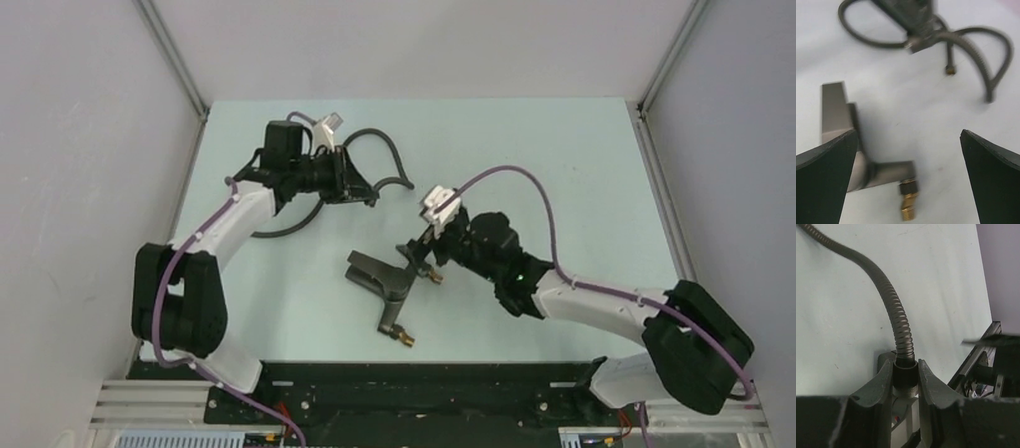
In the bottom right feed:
Operator: Say how far the spot at pixel 951,235 is from the ribbed dark-grey hose seen at 898,317.
Robot: Approx. 18.5 inches.
Operator: Between the ribbed dark-grey hose seen at 898,317 and the spot at pixel 943,257, which is at greater depth?
Robot: The spot at pixel 943,257.
Operator: Please estimate how far the spot at pixel 943,257 lies from the spot at pixel 972,305.
Robot: Approx. 8.3 inches.
Operator: Which is nearer to the camera, would you say: the spot at pixel 964,320 or the spot at pixel 807,336?
Robot: The spot at pixel 807,336.
Operator: Find the depth of the spot at pixel 926,272.
Robot: Approx. 16.9 inches.
Operator: Is it the case that the spot at pixel 972,305 lies farther from the camera than the spot at pixel 951,235? Write 1 for yes and 0 for no.
Robot: 1
Operator: Report the depth value at the spot at pixel 810,299.
Robot: Approx. 9.8 inches.
